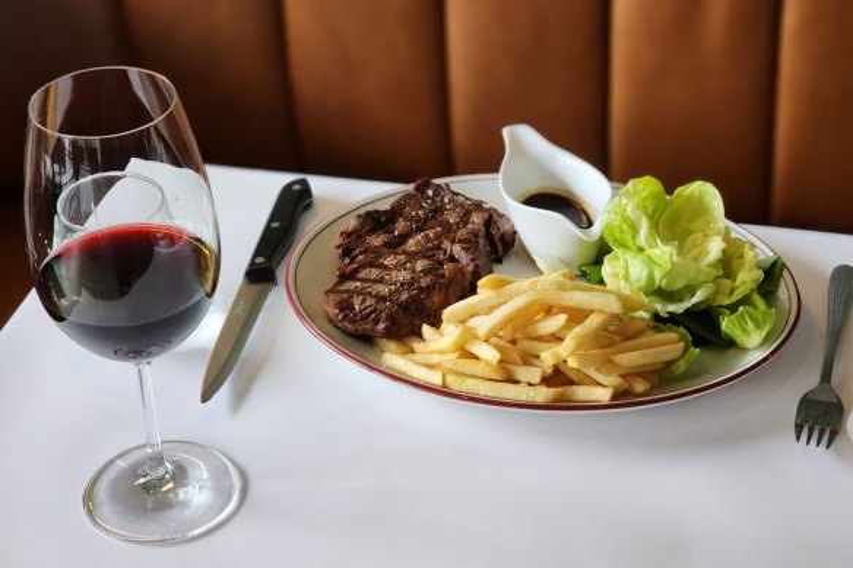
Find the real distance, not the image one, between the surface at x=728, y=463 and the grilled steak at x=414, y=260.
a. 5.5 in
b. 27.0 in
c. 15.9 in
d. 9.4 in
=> d
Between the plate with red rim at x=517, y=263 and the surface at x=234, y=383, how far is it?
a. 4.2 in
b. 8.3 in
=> b
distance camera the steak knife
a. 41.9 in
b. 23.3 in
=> a
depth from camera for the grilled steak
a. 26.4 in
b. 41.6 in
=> b
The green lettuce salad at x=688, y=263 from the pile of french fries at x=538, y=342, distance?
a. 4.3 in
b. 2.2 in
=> a
